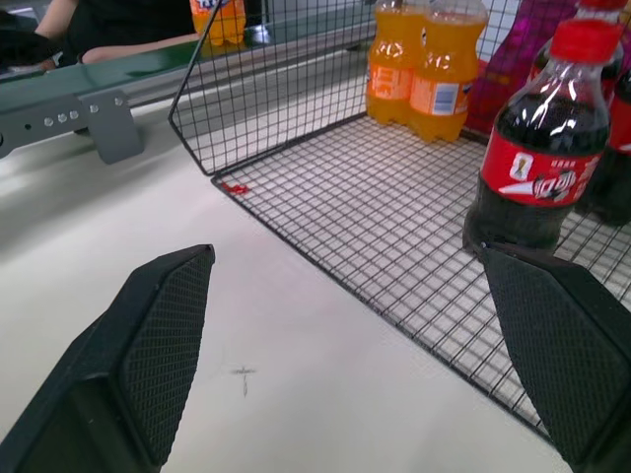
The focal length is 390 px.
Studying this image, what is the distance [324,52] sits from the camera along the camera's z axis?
1.781 ft

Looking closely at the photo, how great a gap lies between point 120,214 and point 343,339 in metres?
0.23

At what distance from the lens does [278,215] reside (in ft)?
1.08

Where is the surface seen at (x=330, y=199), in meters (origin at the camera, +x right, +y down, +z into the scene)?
(0.018, -0.033, 0.350)

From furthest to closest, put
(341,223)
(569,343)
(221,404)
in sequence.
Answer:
(341,223)
(221,404)
(569,343)

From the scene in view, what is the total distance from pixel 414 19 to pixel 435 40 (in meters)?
0.04

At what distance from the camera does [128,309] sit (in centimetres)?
6.7

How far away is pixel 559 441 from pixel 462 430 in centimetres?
14.2

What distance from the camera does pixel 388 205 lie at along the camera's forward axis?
34.3cm

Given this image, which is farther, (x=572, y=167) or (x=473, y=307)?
(x=473, y=307)

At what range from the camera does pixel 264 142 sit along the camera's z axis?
431 mm

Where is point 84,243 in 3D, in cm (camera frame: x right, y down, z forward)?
(-18.0, 0.6, 30.7)

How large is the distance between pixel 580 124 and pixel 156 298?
0.24 meters

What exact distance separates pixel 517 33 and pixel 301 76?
0.27 m

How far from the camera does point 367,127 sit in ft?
1.52

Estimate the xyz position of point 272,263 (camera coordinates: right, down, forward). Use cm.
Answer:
(-2.8, 2.0, 28.7)

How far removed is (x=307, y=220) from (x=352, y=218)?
38 millimetres

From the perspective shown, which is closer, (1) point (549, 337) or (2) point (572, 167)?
(1) point (549, 337)

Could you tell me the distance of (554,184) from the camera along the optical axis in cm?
23.5

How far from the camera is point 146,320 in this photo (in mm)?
65

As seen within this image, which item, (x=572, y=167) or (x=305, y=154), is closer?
(x=572, y=167)

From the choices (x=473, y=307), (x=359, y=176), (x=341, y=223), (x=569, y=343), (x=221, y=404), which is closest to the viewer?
(x=569, y=343)

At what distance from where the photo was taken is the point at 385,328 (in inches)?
9.57
